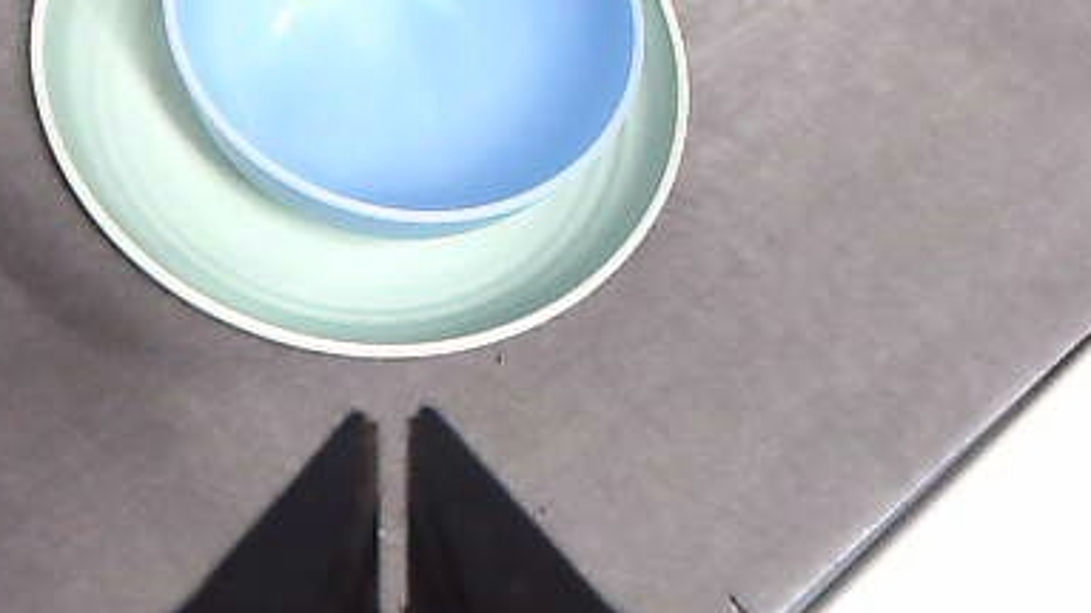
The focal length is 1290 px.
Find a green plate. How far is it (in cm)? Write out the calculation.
Pixel: (300, 280)
Edge pixels: (32, 72), (685, 72)
Size in pixels = 685 − 32 = 653 px
Actual size ≈ 20.2 cm
Distance = focal length × actual size / size in pixels = 1290 × 20.2 / 653 = 39.9 cm
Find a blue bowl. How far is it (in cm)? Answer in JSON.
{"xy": [408, 29], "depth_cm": 41.7}
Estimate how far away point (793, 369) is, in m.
0.392
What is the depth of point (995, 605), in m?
0.367
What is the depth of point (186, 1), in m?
0.376
